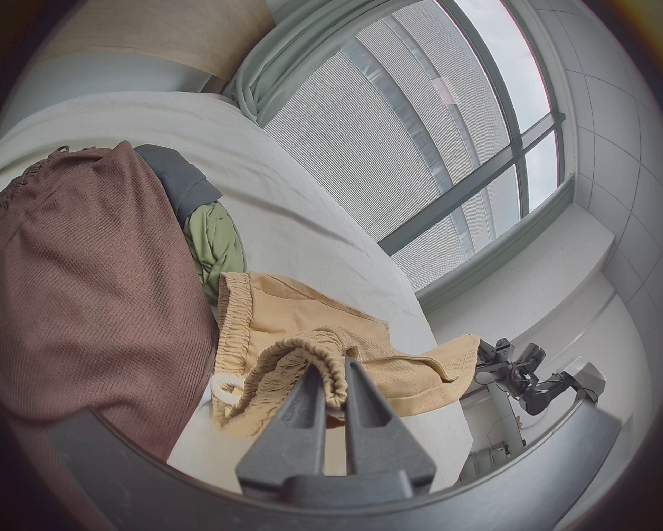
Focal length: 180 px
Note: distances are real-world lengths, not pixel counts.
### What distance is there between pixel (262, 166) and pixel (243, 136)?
7.3 in

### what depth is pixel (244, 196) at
13.4 in

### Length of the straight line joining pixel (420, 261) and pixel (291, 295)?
65.2 in

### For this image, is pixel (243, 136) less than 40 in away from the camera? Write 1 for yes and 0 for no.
1

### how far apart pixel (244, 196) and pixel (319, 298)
10.3 in

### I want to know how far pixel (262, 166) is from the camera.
19.7 in

